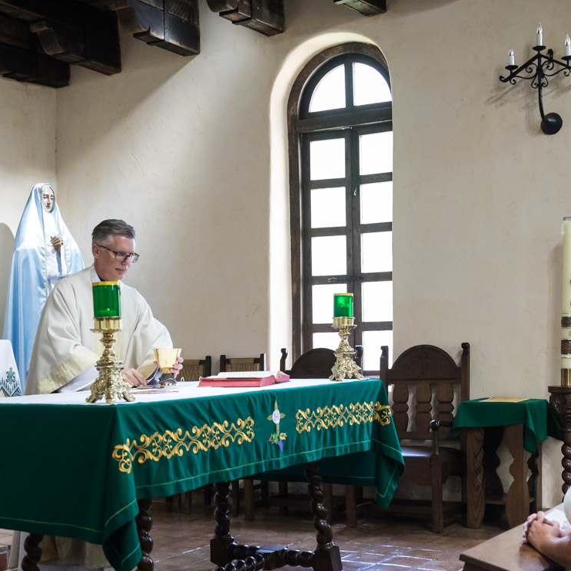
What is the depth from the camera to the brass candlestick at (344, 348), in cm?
524.2
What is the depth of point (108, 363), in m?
3.670
